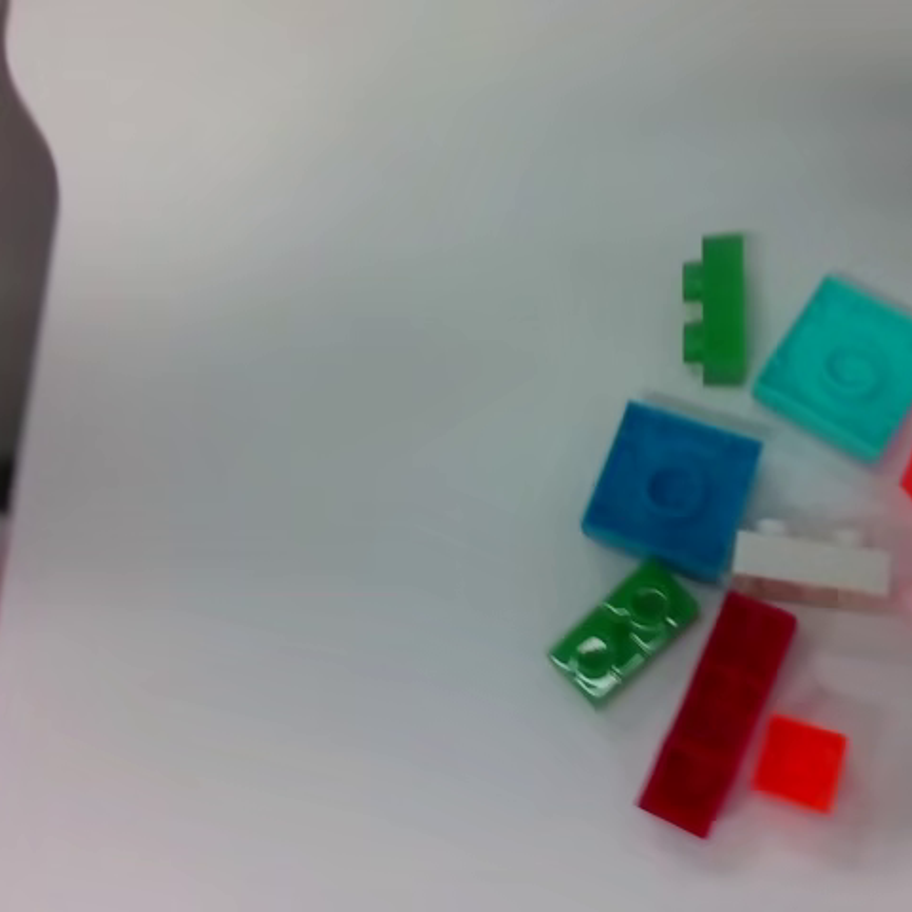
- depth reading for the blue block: 24.7 centimetres
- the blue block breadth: 3.2 centimetres
